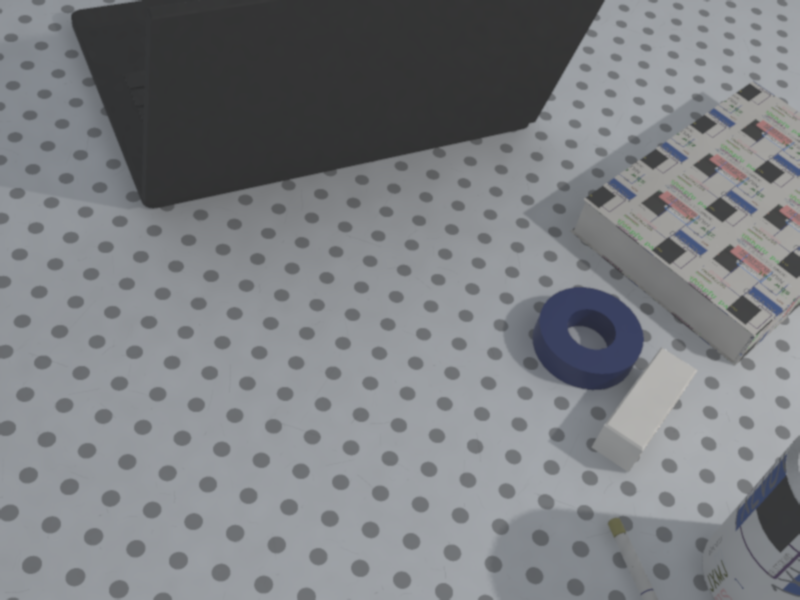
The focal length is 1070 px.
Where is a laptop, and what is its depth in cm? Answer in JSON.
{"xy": [315, 82], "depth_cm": 65.6}
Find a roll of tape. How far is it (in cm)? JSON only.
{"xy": [578, 357], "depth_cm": 67.2}
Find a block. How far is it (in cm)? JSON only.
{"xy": [644, 409], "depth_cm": 64.3}
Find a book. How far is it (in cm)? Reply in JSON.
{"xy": [711, 221], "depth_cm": 74.2}
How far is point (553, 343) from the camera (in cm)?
67.5
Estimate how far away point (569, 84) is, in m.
0.86
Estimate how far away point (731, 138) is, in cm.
79.9
